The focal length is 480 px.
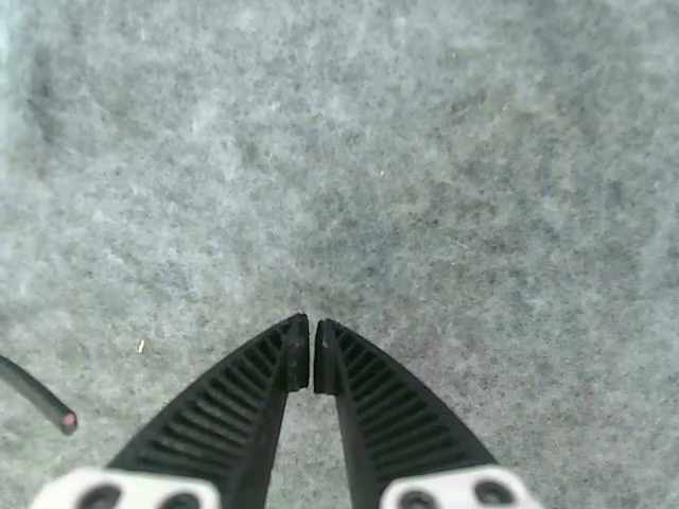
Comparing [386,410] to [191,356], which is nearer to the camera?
[386,410]

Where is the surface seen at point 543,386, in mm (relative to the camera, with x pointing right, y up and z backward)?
(55, -38, -137)

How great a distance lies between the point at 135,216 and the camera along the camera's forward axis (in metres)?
0.125

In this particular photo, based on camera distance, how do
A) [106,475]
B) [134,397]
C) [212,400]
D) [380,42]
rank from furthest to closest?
[134,397]
[380,42]
[212,400]
[106,475]

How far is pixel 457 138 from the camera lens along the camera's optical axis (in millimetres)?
121

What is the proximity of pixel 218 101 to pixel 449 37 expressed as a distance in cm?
5.8

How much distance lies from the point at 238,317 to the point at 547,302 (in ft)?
0.279

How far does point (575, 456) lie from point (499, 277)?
0.062 meters

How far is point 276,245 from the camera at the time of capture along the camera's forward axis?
127 mm

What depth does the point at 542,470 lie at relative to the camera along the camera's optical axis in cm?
14.4

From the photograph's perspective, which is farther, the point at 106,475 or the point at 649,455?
the point at 649,455

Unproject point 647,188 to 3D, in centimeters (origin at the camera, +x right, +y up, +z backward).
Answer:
(7.7, 1.7, -12.4)

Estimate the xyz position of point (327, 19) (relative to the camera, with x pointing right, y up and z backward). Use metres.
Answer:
(-0.006, 0.056, -0.114)

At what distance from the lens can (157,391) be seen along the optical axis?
0.136 m

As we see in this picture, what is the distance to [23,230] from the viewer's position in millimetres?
125

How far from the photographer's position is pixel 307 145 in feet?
0.398

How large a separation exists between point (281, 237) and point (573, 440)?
0.104 m

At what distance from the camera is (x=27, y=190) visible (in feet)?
0.403

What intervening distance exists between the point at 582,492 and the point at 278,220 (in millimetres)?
123

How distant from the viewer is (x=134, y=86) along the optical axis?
4.63 inches

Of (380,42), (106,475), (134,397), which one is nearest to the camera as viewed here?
(106,475)

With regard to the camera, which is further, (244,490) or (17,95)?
(17,95)

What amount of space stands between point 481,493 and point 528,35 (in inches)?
3.97
